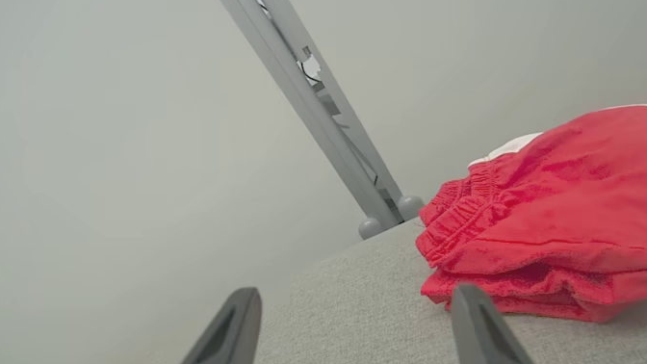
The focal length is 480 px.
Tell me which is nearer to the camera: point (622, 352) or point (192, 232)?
point (622, 352)

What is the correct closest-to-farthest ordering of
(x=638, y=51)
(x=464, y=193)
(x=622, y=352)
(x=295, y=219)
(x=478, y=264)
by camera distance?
(x=622, y=352), (x=478, y=264), (x=464, y=193), (x=638, y=51), (x=295, y=219)

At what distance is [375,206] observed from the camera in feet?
2.510

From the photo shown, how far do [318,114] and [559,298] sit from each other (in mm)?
501

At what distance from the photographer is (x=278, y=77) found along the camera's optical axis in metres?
0.677

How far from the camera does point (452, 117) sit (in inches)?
26.91

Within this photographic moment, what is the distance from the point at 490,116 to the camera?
675 millimetres

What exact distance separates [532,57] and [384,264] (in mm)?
402

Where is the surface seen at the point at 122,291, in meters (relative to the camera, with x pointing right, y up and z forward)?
(-0.376, -0.206, 0.899)

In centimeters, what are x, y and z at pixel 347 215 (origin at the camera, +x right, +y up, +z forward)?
(3.9, -5.5, 77.7)

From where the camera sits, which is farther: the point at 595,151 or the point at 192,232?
the point at 192,232

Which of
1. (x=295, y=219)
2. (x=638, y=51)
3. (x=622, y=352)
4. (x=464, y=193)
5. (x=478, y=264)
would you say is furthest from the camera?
(x=295, y=219)

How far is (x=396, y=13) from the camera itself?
0.621m

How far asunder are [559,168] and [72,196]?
75.9cm

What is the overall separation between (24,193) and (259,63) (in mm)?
471

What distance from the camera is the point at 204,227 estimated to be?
0.812 meters

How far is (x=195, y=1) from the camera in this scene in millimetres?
640

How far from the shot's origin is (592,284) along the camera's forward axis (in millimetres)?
221

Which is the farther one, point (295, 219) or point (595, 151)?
point (295, 219)

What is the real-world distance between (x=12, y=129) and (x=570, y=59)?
0.819m

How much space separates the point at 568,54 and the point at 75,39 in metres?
0.665

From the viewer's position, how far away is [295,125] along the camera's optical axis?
70.9 centimetres

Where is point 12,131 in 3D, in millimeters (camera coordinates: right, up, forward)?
(-478, 77, 760)
